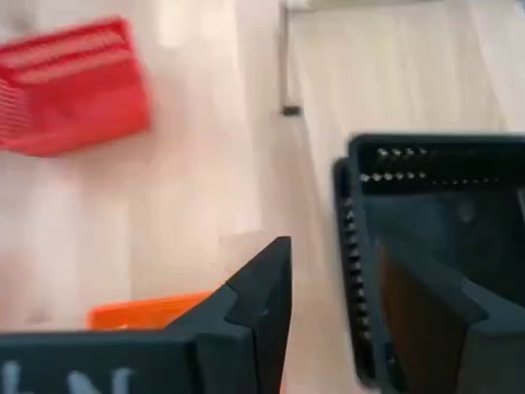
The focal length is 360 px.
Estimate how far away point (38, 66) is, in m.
0.386
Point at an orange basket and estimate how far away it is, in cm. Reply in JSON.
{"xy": [147, 313], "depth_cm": 33.0}
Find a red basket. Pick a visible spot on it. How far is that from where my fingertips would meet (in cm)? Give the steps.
Where the fingertips would meet: pixel (338, 258), depth ≈ 10.9 cm
Red basket: pixel (65, 99), depth ≈ 40.7 cm
Ahead = object depth - fingertip depth = 40.7 - 10.9 = 29.8 cm
Right of the fingertips ≈ -28.7 cm
Down from the fingertips ≈ -13.3 cm
Total distance = sqrt(ahead^2 + right^2 + down^2) = sqrt(29.8^2 + (-28.7)^2 + (-13.3)^2) = 43.5 cm
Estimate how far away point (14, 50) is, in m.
0.360
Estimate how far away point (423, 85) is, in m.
0.434
